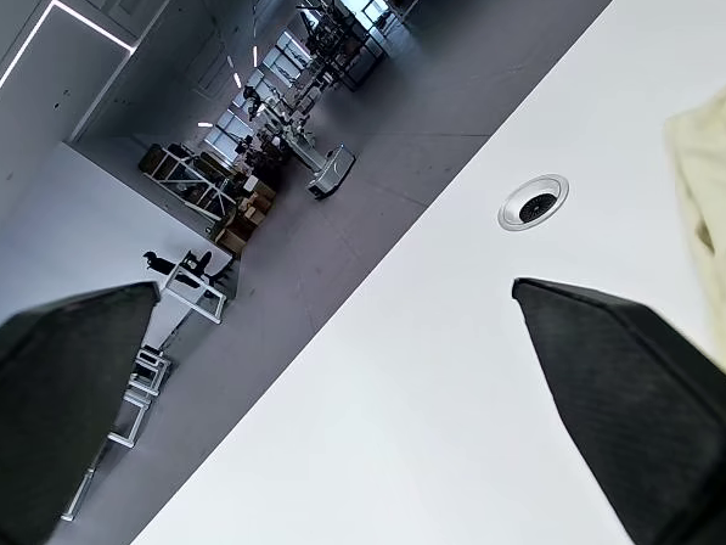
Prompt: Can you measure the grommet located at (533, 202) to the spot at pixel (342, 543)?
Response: 320 mm

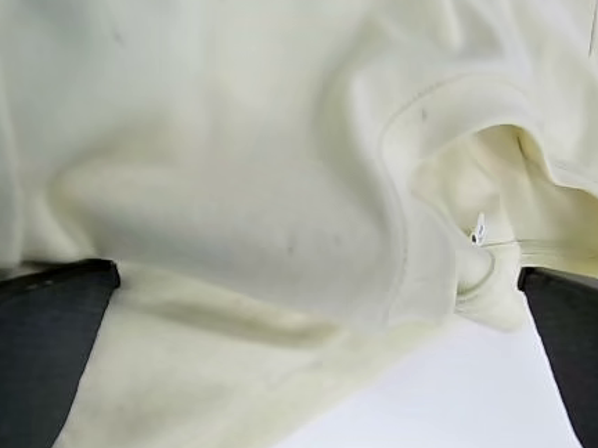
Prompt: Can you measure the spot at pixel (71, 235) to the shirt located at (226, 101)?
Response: 42 mm

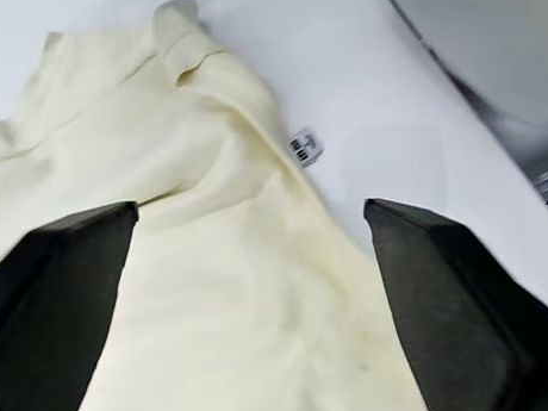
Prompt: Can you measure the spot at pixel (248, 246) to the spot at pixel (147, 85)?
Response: 145 mm

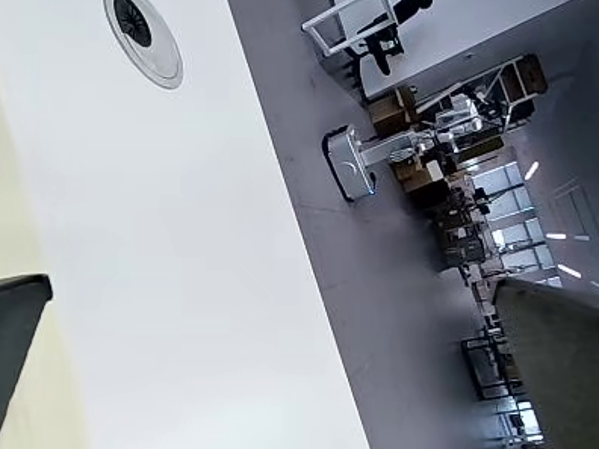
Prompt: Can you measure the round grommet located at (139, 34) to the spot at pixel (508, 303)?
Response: 252 mm

